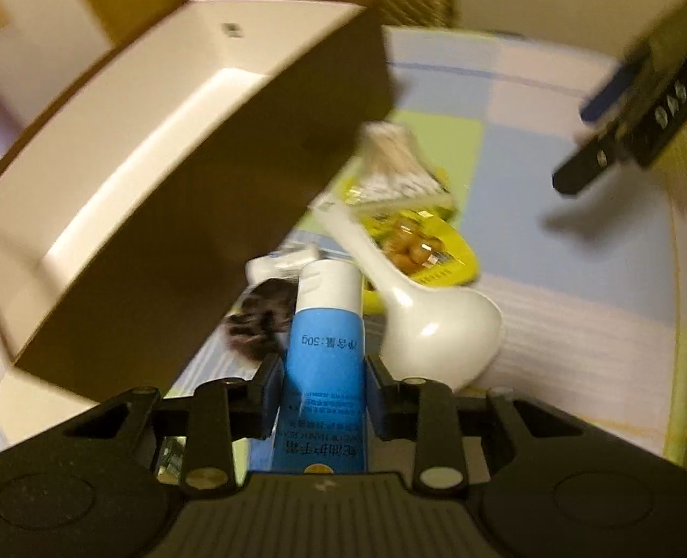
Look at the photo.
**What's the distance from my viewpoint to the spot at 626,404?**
18.8 cm

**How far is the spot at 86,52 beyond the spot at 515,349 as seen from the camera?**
38.5 cm

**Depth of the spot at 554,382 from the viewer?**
20.7 cm

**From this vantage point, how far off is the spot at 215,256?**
23.8 cm

